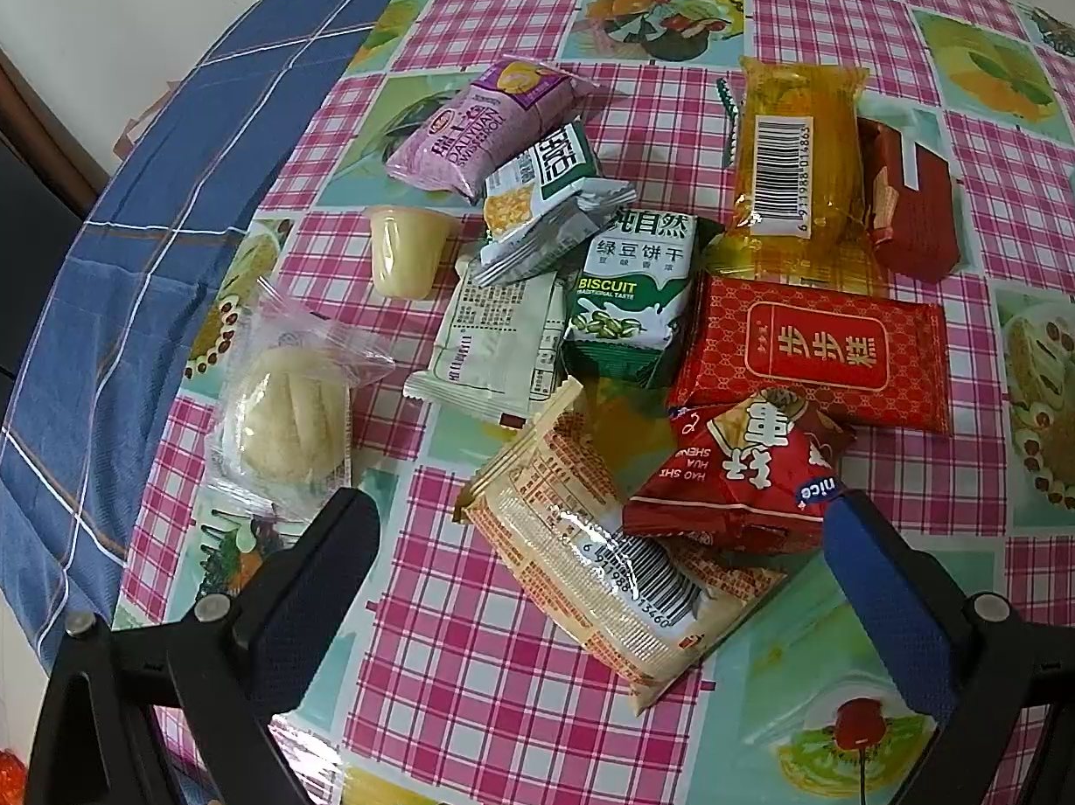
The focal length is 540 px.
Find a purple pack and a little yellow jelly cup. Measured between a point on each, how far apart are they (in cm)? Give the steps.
Purple pack: at (483, 126), depth: about 23.8 cm
Little yellow jelly cup: at (408, 253), depth: about 22.0 cm
Difference across the image: about 7.0 cm
Depth difference = 23.8 - 22.0 = 1.8 cm
Total distance = sqrt(difference across the image^2 + depth difference^2) = sqrt(7.0^2 + 1.8^2) = 7.2 cm
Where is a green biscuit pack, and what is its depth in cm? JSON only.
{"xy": [631, 301], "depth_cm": 19.6}
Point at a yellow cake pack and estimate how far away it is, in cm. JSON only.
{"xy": [798, 161], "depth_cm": 19.5}
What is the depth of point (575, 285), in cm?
20.8
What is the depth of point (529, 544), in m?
0.155
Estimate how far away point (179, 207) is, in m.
0.306
